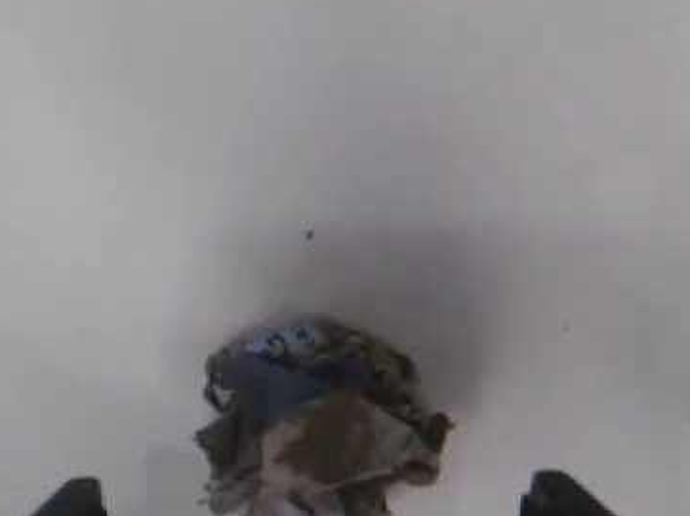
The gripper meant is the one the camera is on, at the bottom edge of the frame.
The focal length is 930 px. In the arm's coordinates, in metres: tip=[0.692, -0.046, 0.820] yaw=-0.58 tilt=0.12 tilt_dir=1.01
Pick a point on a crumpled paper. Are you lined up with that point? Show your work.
Crumpled paper: pixel (315, 459)
Spot straight below the gripper: (309, 497)
Error right in the image ≈ 0.001 m
Error up in the image ≈ 0.004 m
Image right, in the arm's axes = (cos(yaw), sin(yaw)) = (cos(-0.58), sin(-0.58)) = (0.836, -0.548)
Image up, in the arm's axes = (-sin(yaw), cos(yaw)) = (0.548, 0.836)
Move = error right · image right + error up · image up = 0.001 · (0.836, -0.548) + 0.004 · (0.548, 0.836) = (0.003, 0.003) m
Target = tip + move = (0.692, -0.046) + (0.003, 0.003) = (0.695, -0.043) m
Distance to move = √(0.003² + 0.003²) = 0.004 m
Lined up (within 0.02 m)? 0.004 < 0.02, so yes
